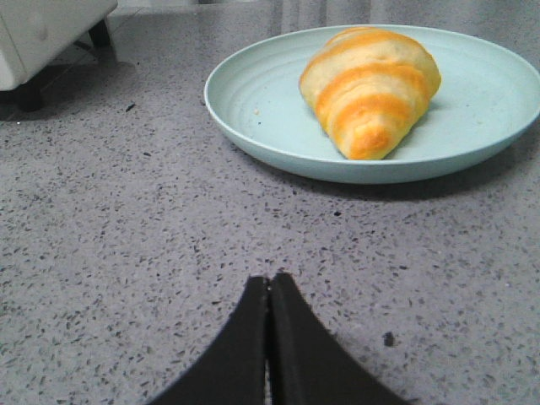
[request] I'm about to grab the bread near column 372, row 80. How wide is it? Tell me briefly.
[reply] The width of the bread near column 372, row 80 is 72 mm.
